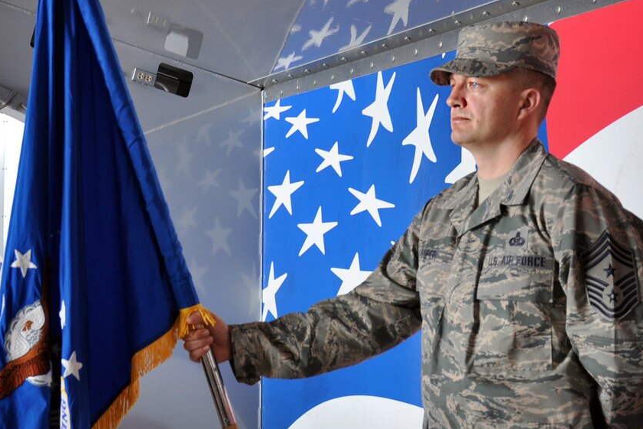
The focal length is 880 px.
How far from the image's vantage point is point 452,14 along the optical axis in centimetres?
295

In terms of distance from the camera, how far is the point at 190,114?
3.61 meters

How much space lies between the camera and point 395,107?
10.7 ft

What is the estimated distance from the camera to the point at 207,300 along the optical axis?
3648mm

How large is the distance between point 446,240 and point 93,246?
81 centimetres

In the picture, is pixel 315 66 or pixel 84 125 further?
pixel 315 66

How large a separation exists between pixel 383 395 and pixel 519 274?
1.51 m

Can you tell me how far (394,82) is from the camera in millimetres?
3286

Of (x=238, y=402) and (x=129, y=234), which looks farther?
(x=238, y=402)

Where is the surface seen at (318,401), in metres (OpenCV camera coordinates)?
(-0.01, 0.74, 3.54)

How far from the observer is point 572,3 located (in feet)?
8.78

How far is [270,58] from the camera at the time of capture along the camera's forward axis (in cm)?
360

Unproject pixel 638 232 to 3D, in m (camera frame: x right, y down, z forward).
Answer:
(0.64, 0.04, 1.79)

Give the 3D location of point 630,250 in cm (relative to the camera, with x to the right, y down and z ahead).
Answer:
(61, 7, 175)

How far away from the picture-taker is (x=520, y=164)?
1.97 meters

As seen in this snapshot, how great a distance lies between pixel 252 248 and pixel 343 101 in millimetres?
790

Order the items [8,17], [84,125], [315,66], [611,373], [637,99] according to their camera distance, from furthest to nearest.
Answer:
[315,66], [8,17], [637,99], [84,125], [611,373]

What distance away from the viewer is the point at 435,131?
309 cm

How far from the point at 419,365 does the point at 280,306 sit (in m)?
0.83

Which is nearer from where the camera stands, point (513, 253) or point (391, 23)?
point (513, 253)

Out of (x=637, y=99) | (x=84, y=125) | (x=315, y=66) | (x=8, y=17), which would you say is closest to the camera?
(x=84, y=125)

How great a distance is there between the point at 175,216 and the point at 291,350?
4.90ft

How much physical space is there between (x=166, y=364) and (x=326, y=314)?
144 cm
